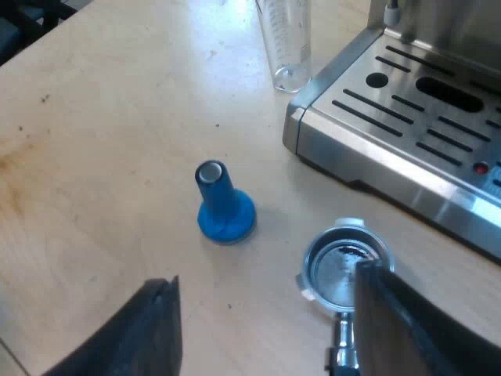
Q: check: width of the blue tamper < 7cm? True or false?
A: true
Q: Please report the distance between the lens and the drip tray. Report lengths in cm. Round it. Number only.
A: 38
